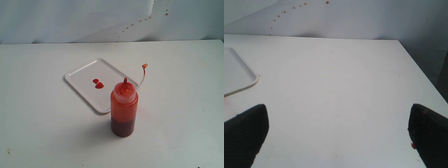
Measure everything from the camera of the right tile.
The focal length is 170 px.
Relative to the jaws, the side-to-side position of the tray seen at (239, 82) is 23.6 cm to the left.
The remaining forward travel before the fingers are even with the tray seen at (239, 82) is 30.2 cm.
